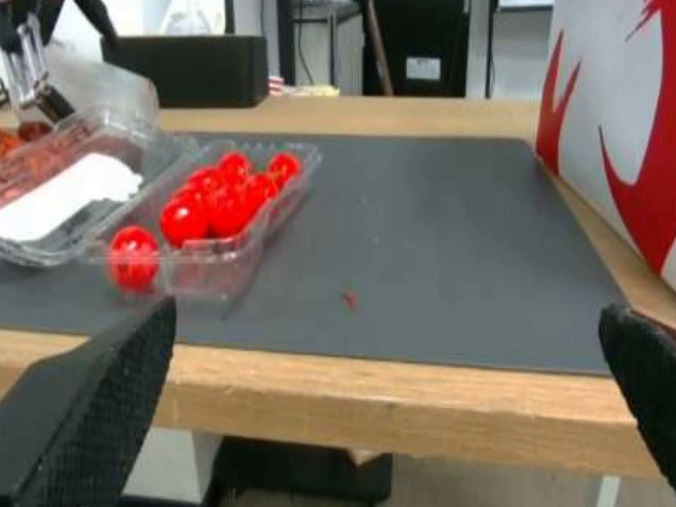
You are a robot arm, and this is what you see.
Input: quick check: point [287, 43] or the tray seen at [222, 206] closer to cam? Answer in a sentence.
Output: In the comparison between point [287, 43] and the tray seen at [222, 206], the closer to the camera is the tray seen at [222, 206].
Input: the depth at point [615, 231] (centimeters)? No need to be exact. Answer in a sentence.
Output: Seen from the camera, point [615, 231] lies at a depth of 36 centimeters.
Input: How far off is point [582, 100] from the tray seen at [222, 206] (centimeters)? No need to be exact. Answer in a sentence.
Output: Going straight from the tray seen at [222, 206] to point [582, 100] covers 27 centimeters.
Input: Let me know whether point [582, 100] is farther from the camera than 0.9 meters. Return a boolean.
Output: false
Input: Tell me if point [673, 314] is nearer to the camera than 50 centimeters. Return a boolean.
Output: true
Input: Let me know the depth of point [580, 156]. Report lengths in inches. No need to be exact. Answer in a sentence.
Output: The estimated depth of point [580, 156] from the camera is 16 inches.
